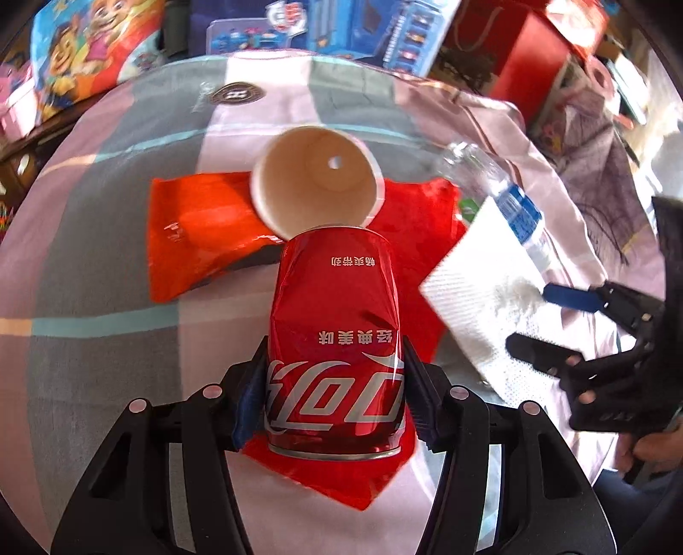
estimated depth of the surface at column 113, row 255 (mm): 148
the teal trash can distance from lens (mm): Not in frame
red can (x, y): column 335, row 325
